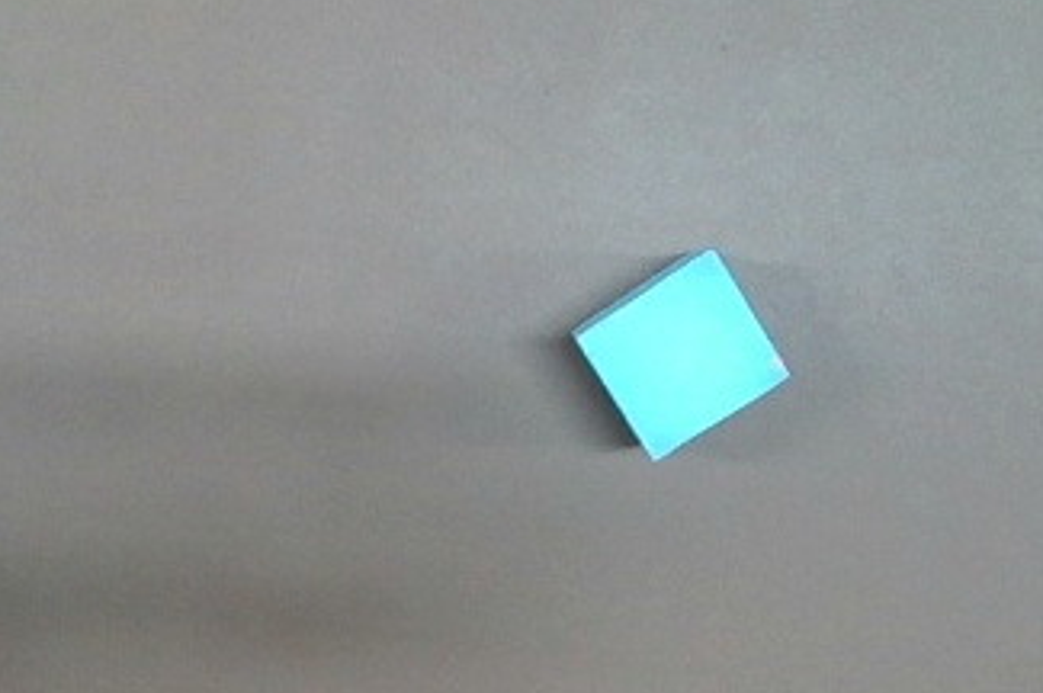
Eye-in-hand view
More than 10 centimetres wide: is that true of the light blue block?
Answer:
no
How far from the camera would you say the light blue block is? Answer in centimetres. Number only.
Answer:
47.6
